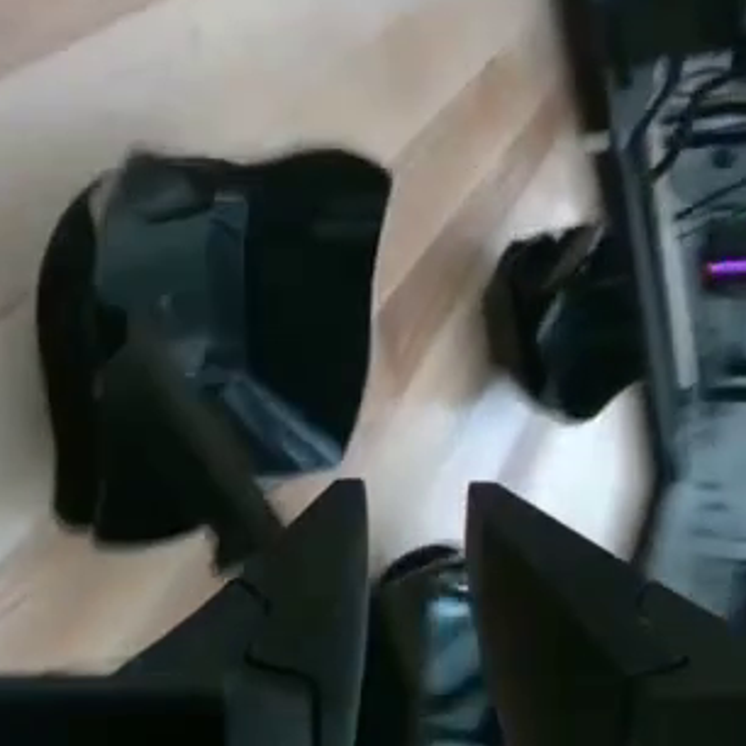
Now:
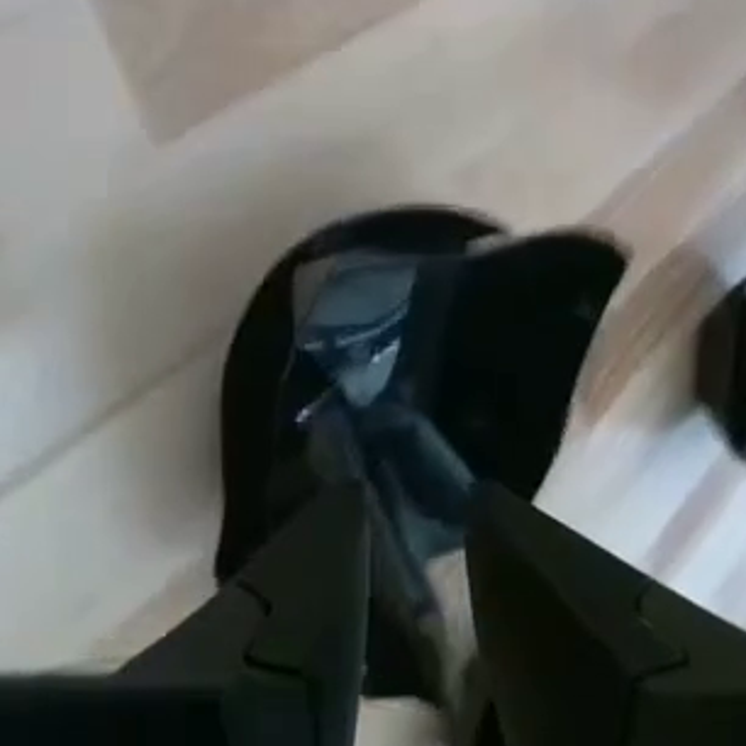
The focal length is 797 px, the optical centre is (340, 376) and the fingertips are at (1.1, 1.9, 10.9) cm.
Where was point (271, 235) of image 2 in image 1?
[58, 192]
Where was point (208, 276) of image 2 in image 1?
[0, 241]
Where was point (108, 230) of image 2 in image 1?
out of view
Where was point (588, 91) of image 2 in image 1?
[341, 86]
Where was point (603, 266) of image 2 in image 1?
[368, 182]
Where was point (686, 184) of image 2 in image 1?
[441, 173]
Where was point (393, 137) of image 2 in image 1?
[167, 110]
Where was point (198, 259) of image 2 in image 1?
out of view
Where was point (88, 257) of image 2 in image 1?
out of view
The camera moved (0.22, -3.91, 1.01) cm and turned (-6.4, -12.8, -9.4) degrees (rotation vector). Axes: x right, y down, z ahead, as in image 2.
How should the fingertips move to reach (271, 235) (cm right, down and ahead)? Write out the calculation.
Same point in image 1: (58, 192)
Lens distortion: small
With the camera's turn undone = (58, 192) rotated by (6.4, 12.8, 9.4) degrees = (280, 78)
Parallax in y = 78 - 235 = -157 px
Pixels from centre = 78 - 376 = -298 px
Depth = (focal length × move down - pixels from centre × move ahead) / parallax = (797 × (-3.91) - (-298) × 1.01) / (-157) = (-3116.27 - (-300.98)) / (-157) = -2815.29 / (-157) = 17.9 cm
Right of the camera = (x - centre x) × depth / focal length = (271 - 340) × 17.9 / 797 = -1.5 cm
Down from the camera = (y - centre y) × depth / focal length = (235 - 376) × 17.9 / 797 = -3.2 cm
Offset = (right, down, depth) - fingertips = (-1.5, -3.2, 17.9) - (1.1, 1.9, 10.9) = (-2.6, -5.1, 7.0) cm
Is that point where the fingertips would close? no
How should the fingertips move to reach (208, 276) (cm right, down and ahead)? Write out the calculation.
Same point in image 1: (0, 241)
Lens distortion: small
With the camera's turn undone = (0, 241) rotated by (6.4, 12.8, 9.4) degrees = (220, 121)
Parallax in y = 121 - 276 = -155 px
Pixels from centre = 121 - 376 = -255 px
Depth = (focal length × move down - pixels from centre × move ahead) / parallax = (797 × (-3.91) - (-255) × 1.01) / (-155) = (-3116.27 - (-257.55)) / (-155) = -2858.72 / (-155) = 18.4 cm
Right of the camera = (x - centre x) × depth / focal length = (208 - 340) × 18.4 / 797 = -3.0 cm
Down from the camera = (y - centre y) × depth / focal length = (276 - 376) × 18.4 / 797 = -2.3 cm
Offset = (right, down, depth) - fingertips = (-3.0, -2.3, 18.4) - (1.1, 1.9, 10.9) = (-4.1, -4.2, 7.5) cm
Is that point where the fingertips would close? no
